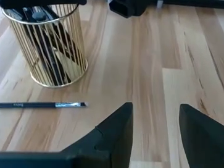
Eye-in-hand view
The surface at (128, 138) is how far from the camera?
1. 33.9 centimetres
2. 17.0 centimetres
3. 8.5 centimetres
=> 3. 8.5 centimetres
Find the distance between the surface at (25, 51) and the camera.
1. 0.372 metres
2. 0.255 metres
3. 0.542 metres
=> 2. 0.255 metres
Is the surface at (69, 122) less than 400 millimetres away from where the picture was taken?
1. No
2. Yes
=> 2. Yes
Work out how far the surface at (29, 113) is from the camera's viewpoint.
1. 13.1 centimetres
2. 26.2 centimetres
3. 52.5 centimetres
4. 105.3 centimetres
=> 2. 26.2 centimetres
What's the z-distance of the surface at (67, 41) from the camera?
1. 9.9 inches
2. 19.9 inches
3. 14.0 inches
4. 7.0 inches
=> 1. 9.9 inches
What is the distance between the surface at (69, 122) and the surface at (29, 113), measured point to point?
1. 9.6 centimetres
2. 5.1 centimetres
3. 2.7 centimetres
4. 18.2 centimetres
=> 2. 5.1 centimetres
